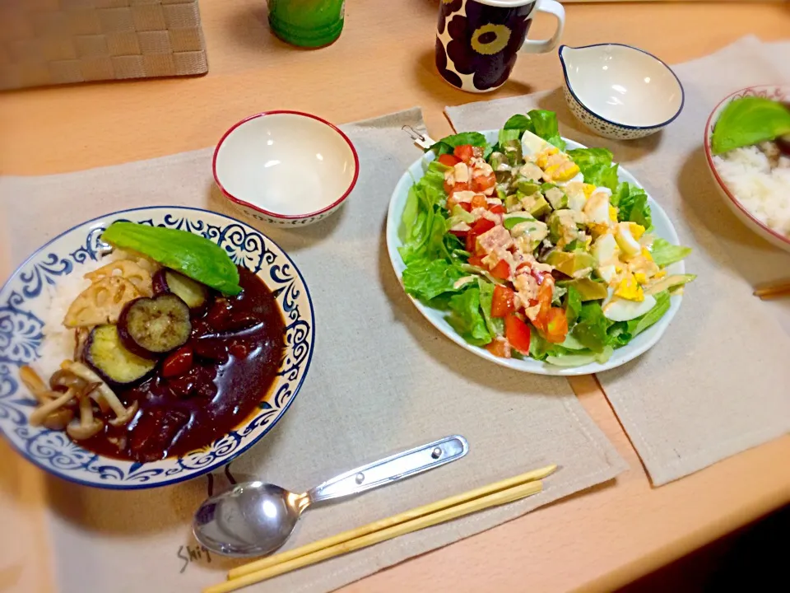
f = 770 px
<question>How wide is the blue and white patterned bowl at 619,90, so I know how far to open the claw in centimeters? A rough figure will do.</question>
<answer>Looks like 12 cm.</answer>
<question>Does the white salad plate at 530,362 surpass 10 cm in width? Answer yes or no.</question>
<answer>Yes.</answer>
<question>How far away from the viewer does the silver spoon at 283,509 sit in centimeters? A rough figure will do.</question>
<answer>It's roughly 48 cm from the lens.</answer>
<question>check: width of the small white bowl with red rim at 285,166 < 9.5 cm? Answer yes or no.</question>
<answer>No.</answer>
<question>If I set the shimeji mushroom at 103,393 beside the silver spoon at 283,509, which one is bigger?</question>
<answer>my pick is the silver spoon</answer>
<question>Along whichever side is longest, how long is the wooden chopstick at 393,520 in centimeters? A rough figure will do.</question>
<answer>Looks like 22 cm.</answer>
